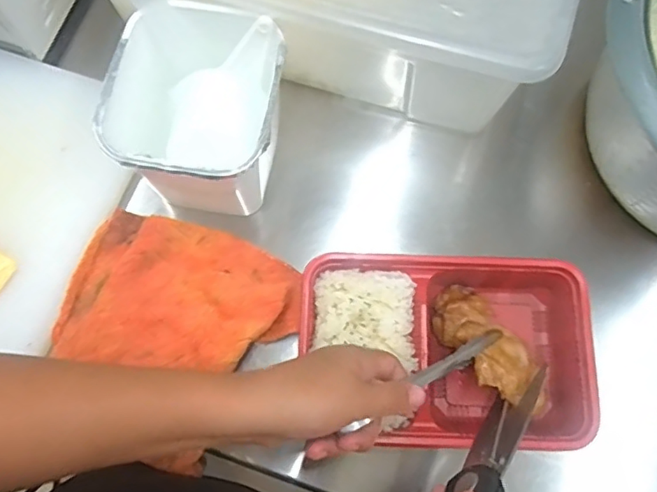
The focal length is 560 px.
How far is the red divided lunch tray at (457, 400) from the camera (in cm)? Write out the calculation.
Edges: (298, 348), (594, 354)
True span ~ 22.7 cm
Span in the image = sqrt((594 - 298)**2 + (354 - 348)**2) = 296 px
Distance = focal length * true span / span in the image = 560 * 22.7 / 296 = 42.9 cm
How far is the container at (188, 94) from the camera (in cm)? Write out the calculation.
Edges: (188, 1), (188, 207)
True span ~ 16.4 cm
Span in the image = 207 - 1 = 206 px
Distance = focal length * true span / span in the image = 560 * 16.4 / 206 = 44.6 cm
